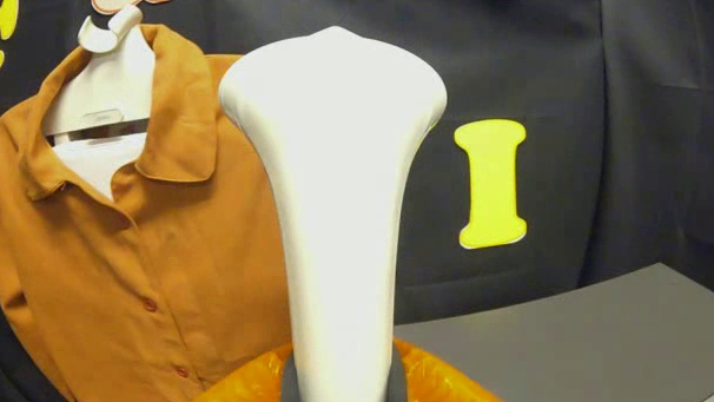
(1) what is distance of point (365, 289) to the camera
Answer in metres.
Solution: 0.118 m
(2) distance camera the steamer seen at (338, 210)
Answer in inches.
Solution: 4.7 in
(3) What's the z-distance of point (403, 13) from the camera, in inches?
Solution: 26.2 in
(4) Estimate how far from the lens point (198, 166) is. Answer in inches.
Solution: 11.3 in
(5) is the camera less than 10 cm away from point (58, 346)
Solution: no
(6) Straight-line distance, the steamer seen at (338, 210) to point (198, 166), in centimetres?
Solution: 21.0 cm
